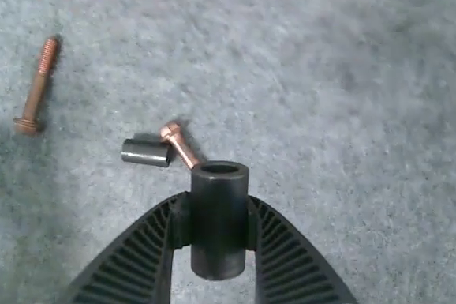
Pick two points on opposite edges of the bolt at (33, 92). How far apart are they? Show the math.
Real span ≈ 7.1 cm
Endpoints: (24, 133), (45, 42)
Span in the image = √((45 - 24)² + (133 - 42)²) = 93 px
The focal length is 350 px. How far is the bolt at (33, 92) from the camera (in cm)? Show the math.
Distance = focal length · real span / span in the image = 350 · 7.1 / 93 = 26.7 cm
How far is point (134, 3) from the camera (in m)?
0.270
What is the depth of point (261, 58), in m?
0.266
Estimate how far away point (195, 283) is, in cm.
28.1
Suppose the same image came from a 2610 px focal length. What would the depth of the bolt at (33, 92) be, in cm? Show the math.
Distance = focal length · real span / span in the image = 2610 · 7.1 / 93 = 199.3 cm
